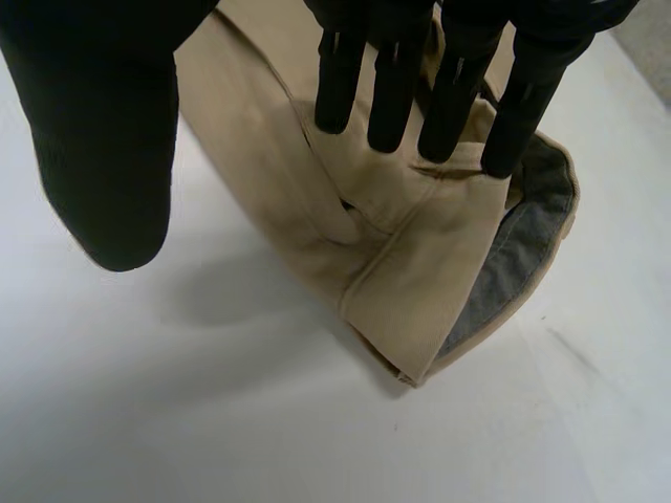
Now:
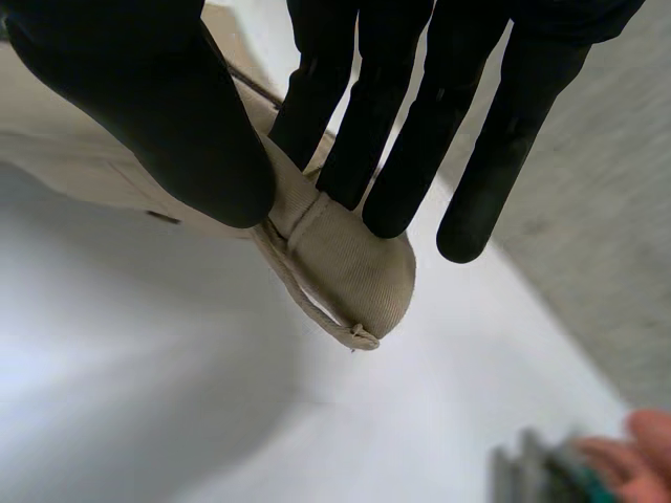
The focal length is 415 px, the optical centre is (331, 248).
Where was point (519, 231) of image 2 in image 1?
out of view
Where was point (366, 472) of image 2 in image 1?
[636, 462]
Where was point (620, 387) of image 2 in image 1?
out of view
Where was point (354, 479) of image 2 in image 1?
[623, 465]
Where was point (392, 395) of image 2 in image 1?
[665, 384]
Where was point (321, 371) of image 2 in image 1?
[584, 327]
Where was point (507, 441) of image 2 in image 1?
out of view
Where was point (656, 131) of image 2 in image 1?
out of view
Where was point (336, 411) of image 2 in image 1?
[600, 377]
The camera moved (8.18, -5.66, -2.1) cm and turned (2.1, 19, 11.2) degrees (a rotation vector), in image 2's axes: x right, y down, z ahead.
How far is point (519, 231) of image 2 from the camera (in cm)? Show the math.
In image 1: out of view, so can't triangulate
Estimated depth ≈ 66.2 cm
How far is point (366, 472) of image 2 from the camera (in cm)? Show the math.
In image 1: (636, 462)
Lens distortion: small
Corrected for the turn = (636, 462) rotated by (-2.1, -19, -11.2) degrees = (493, 401)
Disparity in x = 493 − 366 = 127 px
Pixels from centre = 493 − 331 = 162 px
Depth = (focal length × move right − pixels from centre × move ahead) / disparity = (415 × 8.18 − 162 × (-2.1)) / 127 = (3394.7 − (-340.2)) / 127 = 3734.9 / 127 = 29.4 cm
